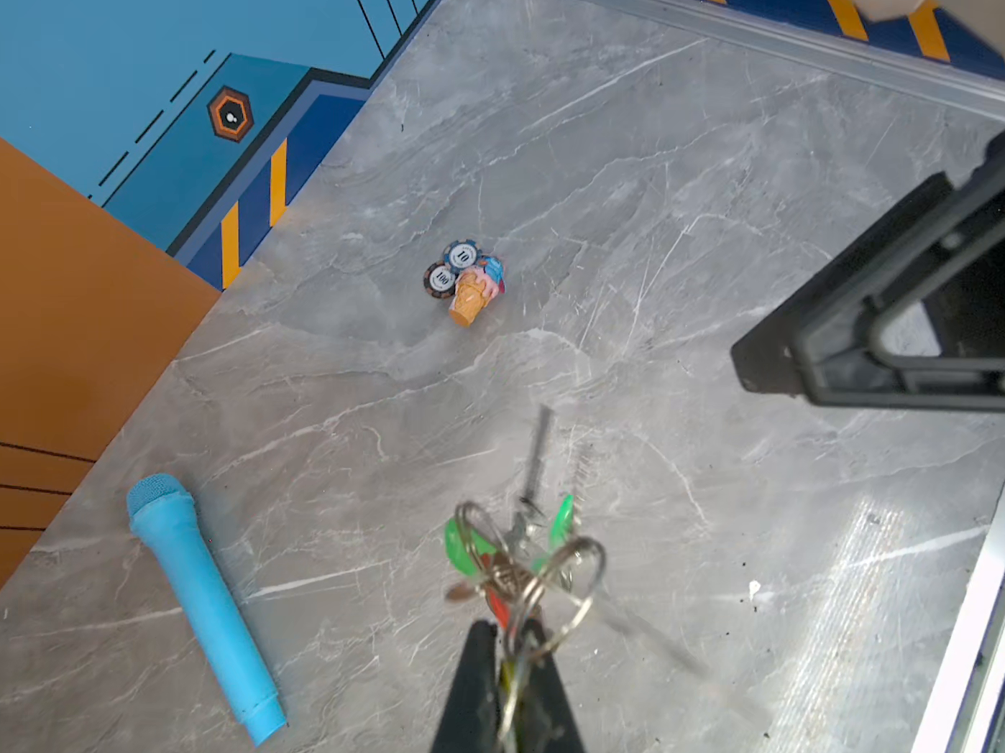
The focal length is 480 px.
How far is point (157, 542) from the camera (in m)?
0.414
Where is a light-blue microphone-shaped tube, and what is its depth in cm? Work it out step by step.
Pixel: (199, 598)
Edges: (144, 479), (271, 734)
Apparent span = √((271 − 144)² + (734 − 479)²) = 285 px
True span ≈ 22.8 cm
Depth = focal length × true span / apparent span = 480 × 22.8 / 285 = 38.4 cm
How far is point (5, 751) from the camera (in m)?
0.420
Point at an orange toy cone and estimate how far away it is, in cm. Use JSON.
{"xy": [465, 285], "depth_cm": 44.8}
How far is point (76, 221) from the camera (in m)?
0.396
